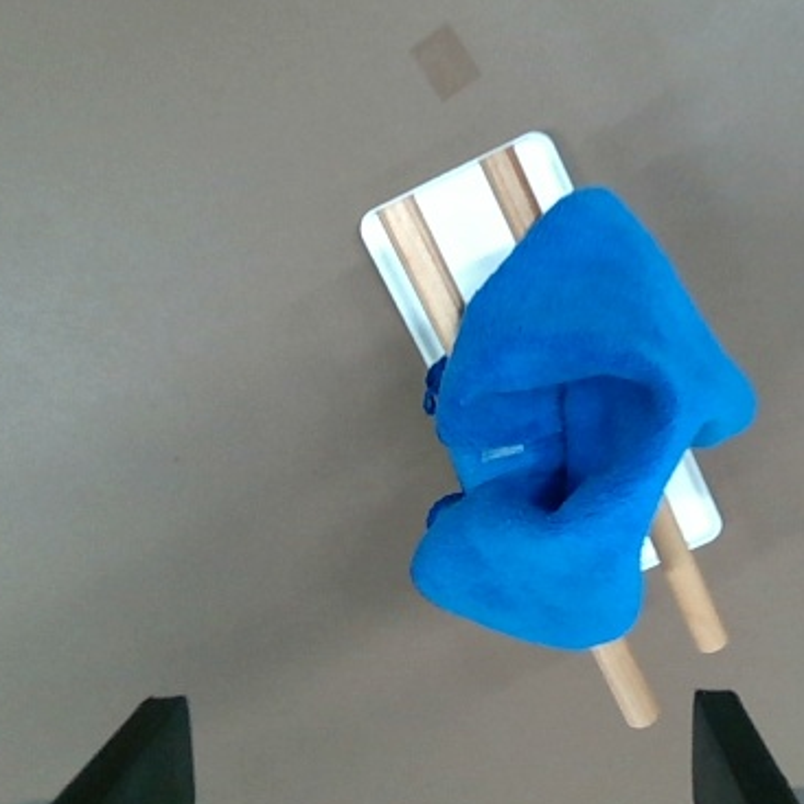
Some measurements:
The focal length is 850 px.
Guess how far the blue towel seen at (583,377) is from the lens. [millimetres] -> It's 275 mm away.
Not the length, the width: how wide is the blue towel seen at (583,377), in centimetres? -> About 8.2 cm across.
